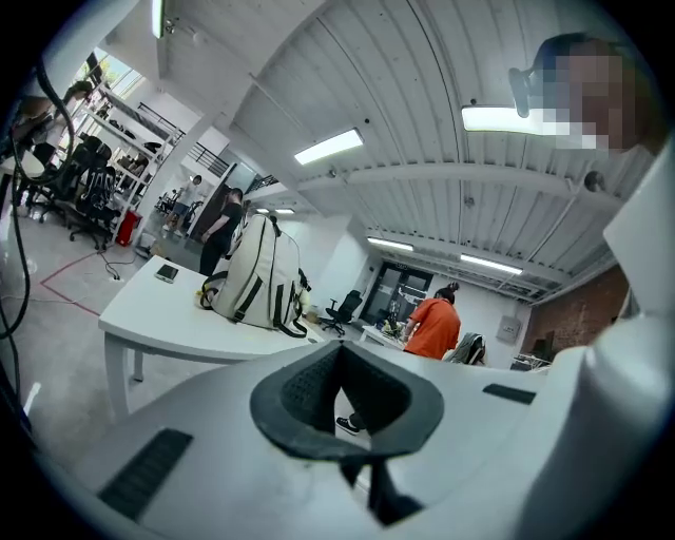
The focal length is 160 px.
The distance from the camera to the point at (386, 154) is 6 feet.
In this image, the depth of the point at (330, 243) is roughly 13 feet.
The z-distance from the camera to the point at (236, 142) is 8 feet.
The distance between the camera and the point at (323, 149) comes out to 6 feet.
The distance between the camera and the point at (367, 272) comes out to 16 feet.
The actual distance between the point at (386, 154) and the point at (323, 149) is close to 3 feet.
